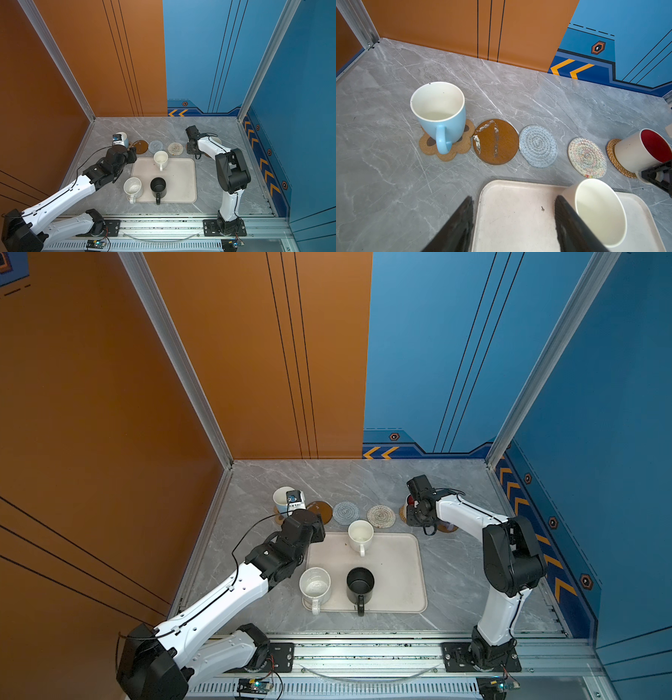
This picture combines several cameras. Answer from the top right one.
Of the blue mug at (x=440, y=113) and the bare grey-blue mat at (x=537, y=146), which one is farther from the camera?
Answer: the bare grey-blue mat
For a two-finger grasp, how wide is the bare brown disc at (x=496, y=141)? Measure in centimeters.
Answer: ~10.8 cm
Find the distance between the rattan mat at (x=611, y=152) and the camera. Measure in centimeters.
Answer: ~39.4 cm
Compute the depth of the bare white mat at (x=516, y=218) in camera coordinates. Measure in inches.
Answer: ~10.5 in
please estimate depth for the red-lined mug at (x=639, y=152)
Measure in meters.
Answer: ~0.324 m
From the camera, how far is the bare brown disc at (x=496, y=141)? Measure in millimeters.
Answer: ~331 mm
